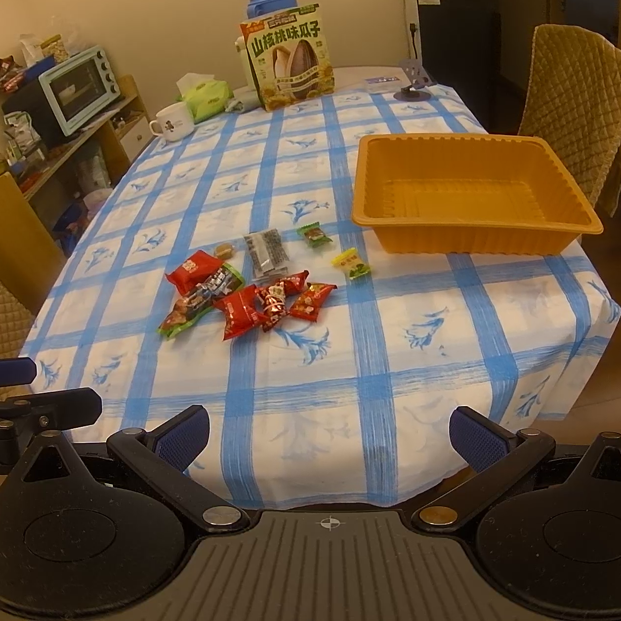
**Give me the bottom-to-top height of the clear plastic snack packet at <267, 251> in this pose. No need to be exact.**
It's 23 millimetres tall.

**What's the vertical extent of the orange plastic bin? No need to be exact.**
It stands 65 millimetres high.

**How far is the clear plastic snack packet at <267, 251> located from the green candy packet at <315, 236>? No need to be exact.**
60 millimetres or so.

